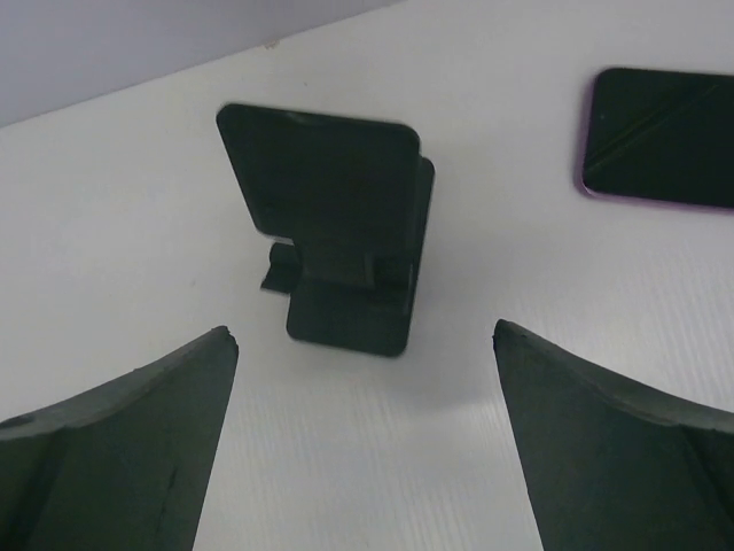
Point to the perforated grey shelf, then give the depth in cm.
Not in this picture
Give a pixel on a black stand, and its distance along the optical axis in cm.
x=345, y=254, 19cm
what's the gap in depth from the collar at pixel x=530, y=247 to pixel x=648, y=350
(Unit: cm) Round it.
Not in the image
